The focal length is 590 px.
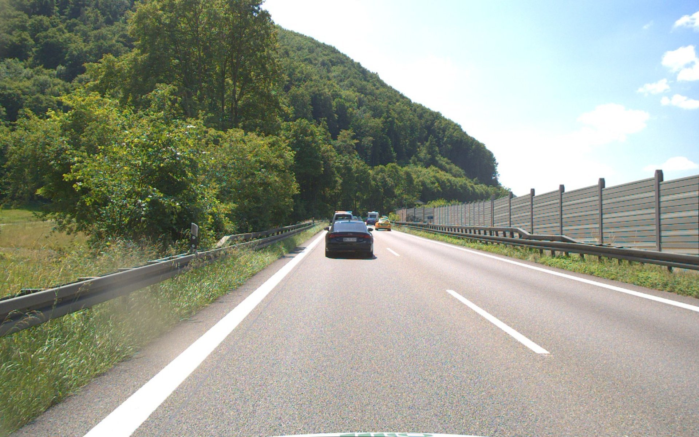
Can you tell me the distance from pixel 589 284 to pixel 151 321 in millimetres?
10605

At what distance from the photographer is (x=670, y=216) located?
17.4m

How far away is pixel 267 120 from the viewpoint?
106 feet

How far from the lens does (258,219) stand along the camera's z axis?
28.3 metres

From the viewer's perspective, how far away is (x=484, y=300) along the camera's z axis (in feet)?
36.3

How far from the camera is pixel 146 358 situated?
6.30 meters

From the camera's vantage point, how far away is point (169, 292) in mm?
8776

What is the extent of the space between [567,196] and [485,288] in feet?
45.6

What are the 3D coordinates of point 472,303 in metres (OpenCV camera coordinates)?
(2.15, 1.55, 10.77)

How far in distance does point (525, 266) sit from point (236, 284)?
10.6 metres

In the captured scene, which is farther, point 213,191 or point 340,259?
point 340,259

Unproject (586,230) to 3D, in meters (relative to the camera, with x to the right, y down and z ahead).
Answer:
(9.22, 0.58, 23.44)

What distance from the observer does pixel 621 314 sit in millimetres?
9637

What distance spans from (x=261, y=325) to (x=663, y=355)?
509cm

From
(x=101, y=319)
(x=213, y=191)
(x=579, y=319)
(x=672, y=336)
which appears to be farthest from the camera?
(x=213, y=191)

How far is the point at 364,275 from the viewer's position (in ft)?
50.6

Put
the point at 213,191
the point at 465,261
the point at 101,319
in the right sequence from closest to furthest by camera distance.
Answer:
1. the point at 101,319
2. the point at 213,191
3. the point at 465,261

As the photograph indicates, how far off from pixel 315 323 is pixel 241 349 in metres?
1.83

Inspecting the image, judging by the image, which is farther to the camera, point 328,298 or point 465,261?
point 465,261

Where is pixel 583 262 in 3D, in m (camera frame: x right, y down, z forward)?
(7.36, 1.46, 18.96)

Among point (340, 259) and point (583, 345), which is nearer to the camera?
point (583, 345)

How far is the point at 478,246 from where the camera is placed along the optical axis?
30.9 m

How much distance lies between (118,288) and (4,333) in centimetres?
261
